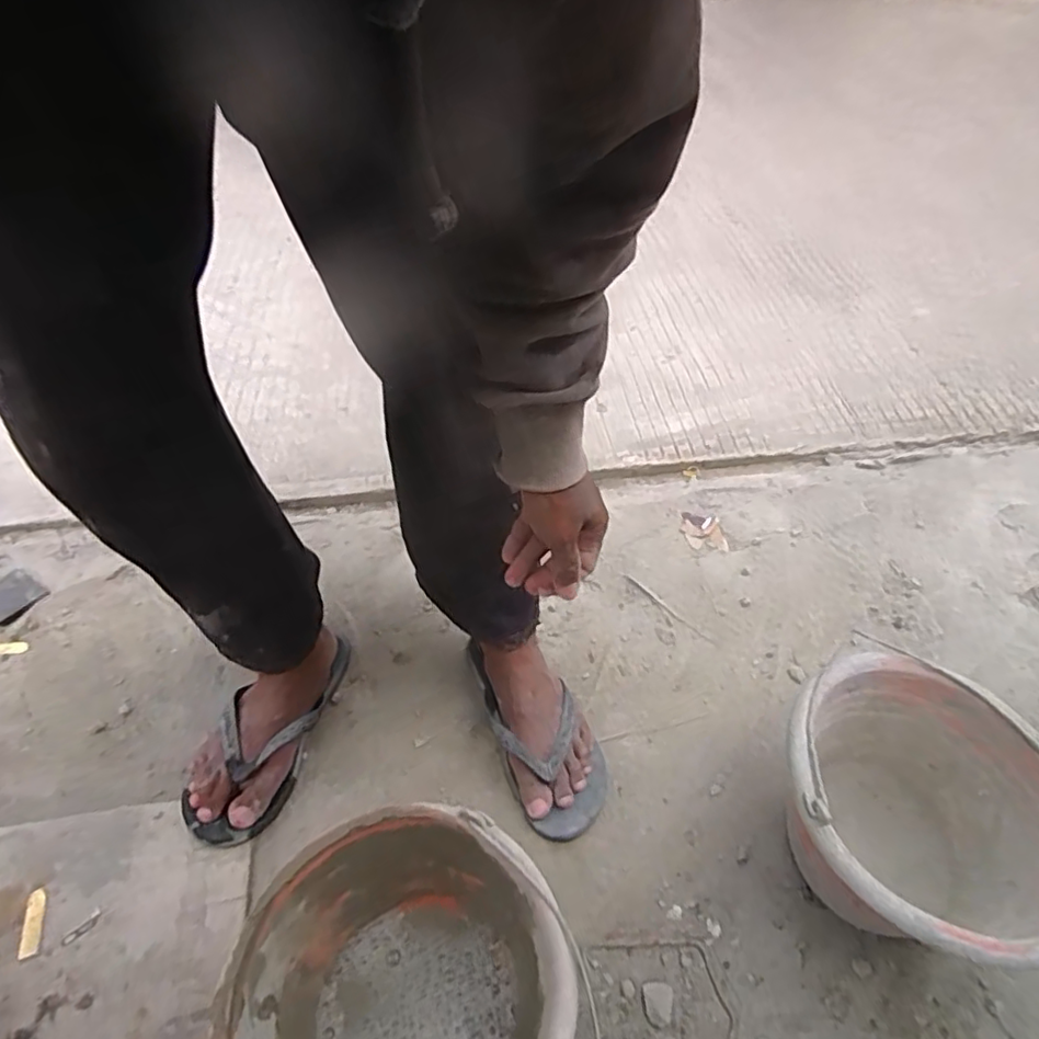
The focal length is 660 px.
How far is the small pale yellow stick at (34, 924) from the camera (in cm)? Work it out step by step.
Edge pixels: (39, 888), (27, 959)
Physical span ≈ 6.3 cm
Span in pixels = √((39 - 27)² + (959 - 888)²) = 72 px
Distance from the camera = focal length · physical span / span in pixels = 660 · 6.3 / 72 = 57.8 cm
